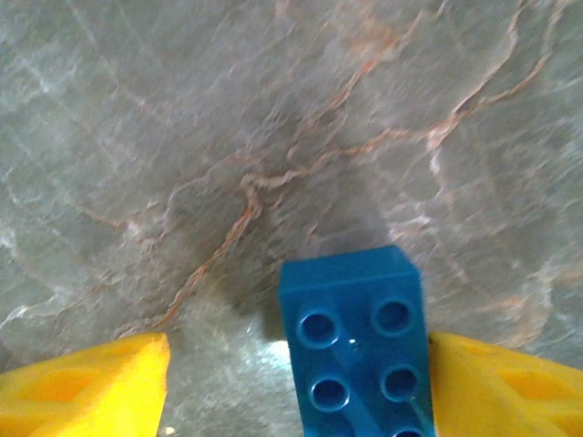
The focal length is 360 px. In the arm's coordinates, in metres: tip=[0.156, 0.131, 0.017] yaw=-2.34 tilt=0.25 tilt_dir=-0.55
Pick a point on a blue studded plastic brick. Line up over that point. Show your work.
Blue studded plastic brick: pixel (352, 305)
Spot straight below the gripper: (296, 349)
Offset right in the image ≈ 0.013 m
Offset up in the image ≈ 0.018 m
Image right, in the arm's axes = (cos(yaw), sin(yaw)) = (cos(-2.34), sin(-2.34)) = (-0.696, -0.718)
Image up, in the arm's axes = (-sin(yaw), cos(yaw)) = (0.718, -0.696)
Move = offset right × image right + offset up × image up = 0.013 × (-0.696, -0.718) + 0.018 × (0.718, -0.696) = (0.004, -0.022) m
New position = tip + move = (0.156, 0.131) + (0.004, -0.022) = (0.160, 0.109) m
Distance to move = √(0.004² + (-0.022)²) = 0.022 m
Already lined up (within 0.02 m)? 0.022 ≥ 0.02, so no
